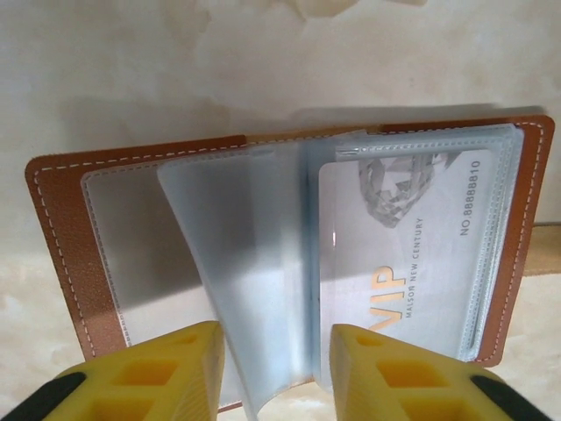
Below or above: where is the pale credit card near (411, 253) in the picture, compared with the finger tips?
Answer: Above.
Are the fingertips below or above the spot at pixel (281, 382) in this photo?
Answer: Above.
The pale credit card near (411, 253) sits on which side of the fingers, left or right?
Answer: Right.
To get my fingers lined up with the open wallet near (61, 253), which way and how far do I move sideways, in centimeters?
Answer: Left by 6.0 cm.
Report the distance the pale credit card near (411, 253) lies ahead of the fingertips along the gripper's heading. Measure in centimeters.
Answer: 2.7 cm.
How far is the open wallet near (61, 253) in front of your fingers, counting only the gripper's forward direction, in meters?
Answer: 0.011 m.
